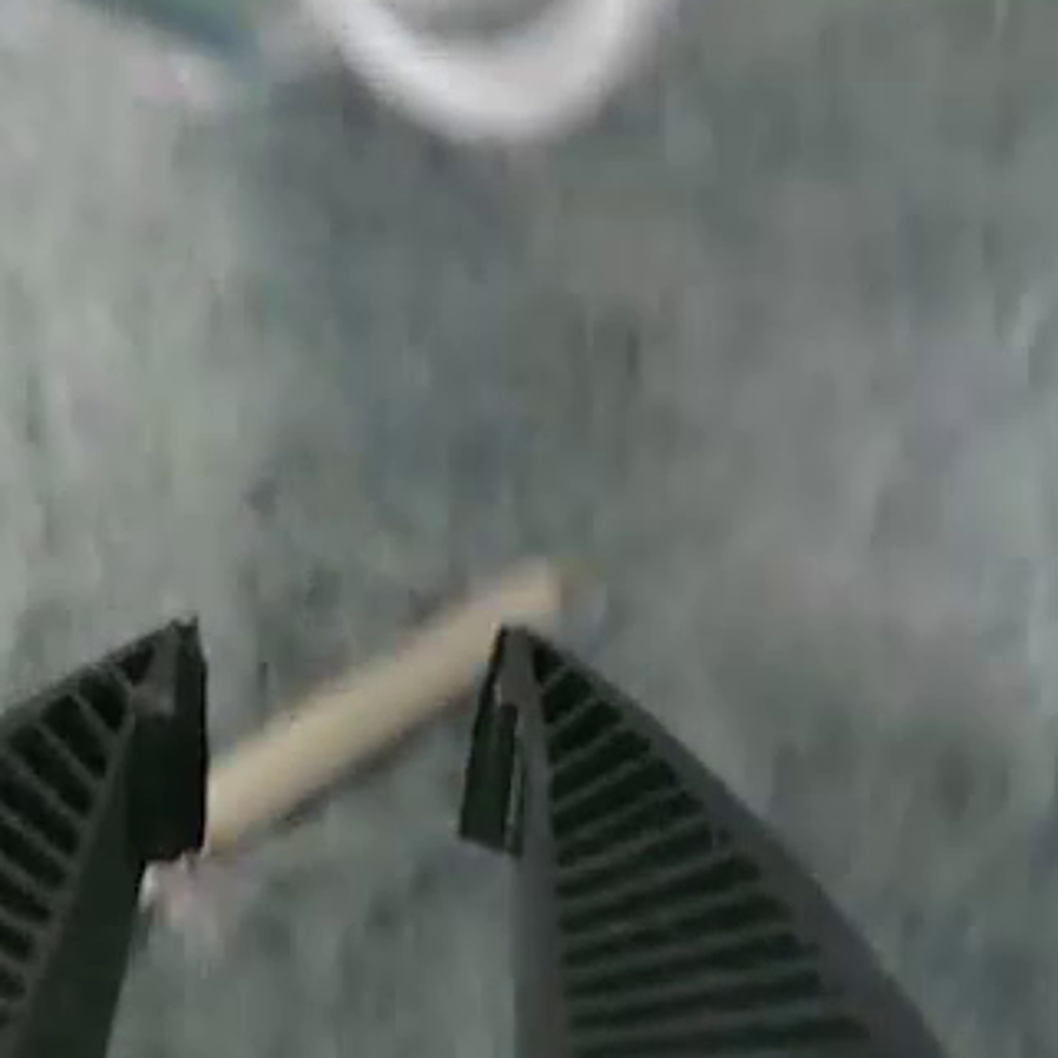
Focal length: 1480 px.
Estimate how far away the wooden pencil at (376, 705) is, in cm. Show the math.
Real size: about 1.4 cm
Endpoints: (350, 665), (401, 742)
Size in pixels = sqrt((401 - 350)^2 + (742 - 665)^2) = 92 px
Distance from the camera = focal length * real size / size in pixels = 1480 * 1.4 / 92 = 22.5 cm
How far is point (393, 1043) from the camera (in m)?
0.206
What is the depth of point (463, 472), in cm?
24.0
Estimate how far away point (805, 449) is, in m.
0.228
